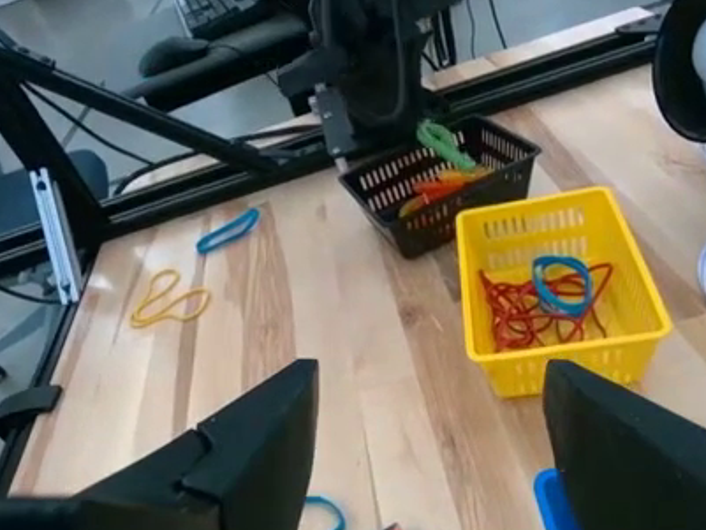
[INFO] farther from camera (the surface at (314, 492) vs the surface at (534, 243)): The surface at (534, 243).
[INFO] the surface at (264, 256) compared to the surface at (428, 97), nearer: The surface at (264, 256).
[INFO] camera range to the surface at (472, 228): 0.440 m.
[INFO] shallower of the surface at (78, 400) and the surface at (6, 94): The surface at (78, 400).
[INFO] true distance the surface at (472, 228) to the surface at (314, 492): 0.223 m.
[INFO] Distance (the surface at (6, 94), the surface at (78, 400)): 0.332 m.
